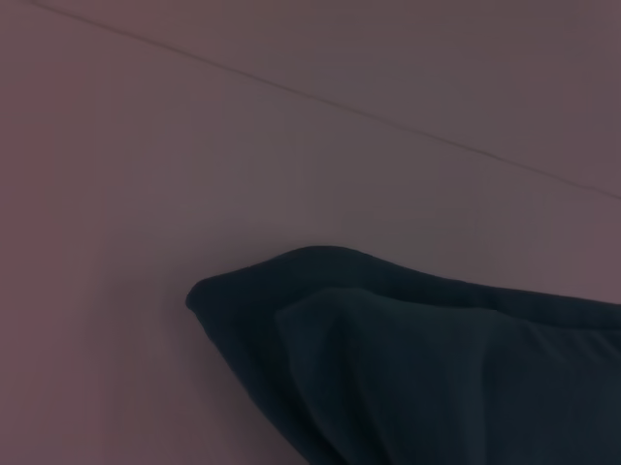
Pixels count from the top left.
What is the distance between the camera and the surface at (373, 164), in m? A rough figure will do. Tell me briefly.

0.34 m or so.

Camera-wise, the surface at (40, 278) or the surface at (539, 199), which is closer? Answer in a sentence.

That's the surface at (40, 278).

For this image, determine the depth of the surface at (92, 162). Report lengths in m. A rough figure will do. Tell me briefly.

0.27 m or so.

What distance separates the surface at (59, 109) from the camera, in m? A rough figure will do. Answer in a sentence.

It's 0.28 m away.

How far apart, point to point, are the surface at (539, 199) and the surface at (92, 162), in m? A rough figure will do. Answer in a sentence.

It's about 0.28 m.

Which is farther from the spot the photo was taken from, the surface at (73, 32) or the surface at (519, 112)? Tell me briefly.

The surface at (519, 112).

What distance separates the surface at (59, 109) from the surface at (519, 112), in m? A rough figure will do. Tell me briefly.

Approximately 0.32 m.

